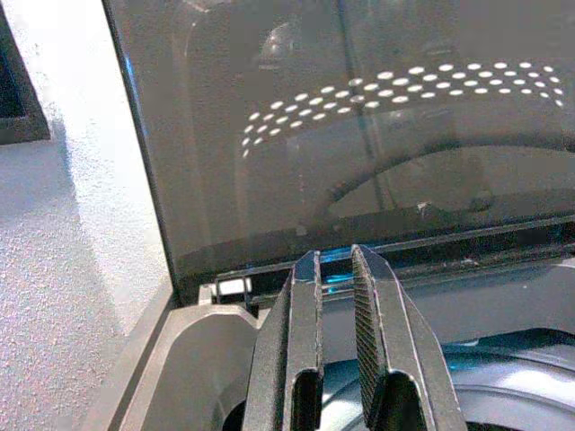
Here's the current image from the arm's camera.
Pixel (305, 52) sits 25 cm from the camera.
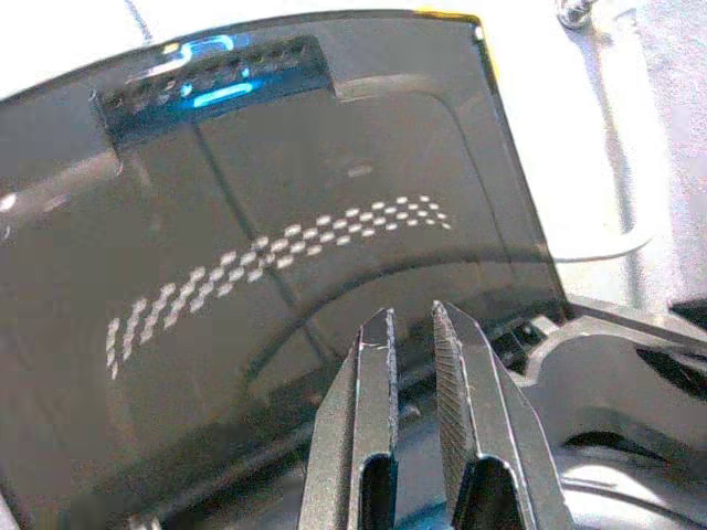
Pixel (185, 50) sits 28 cm from the camera.
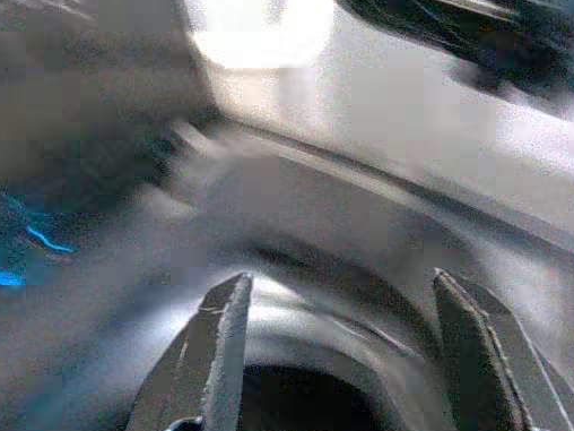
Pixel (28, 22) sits 25 cm from the camera.
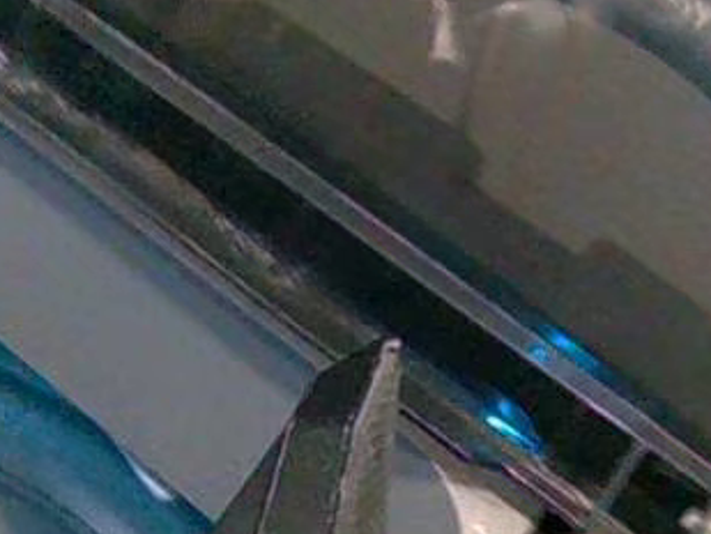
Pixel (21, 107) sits 24 cm from the camera.
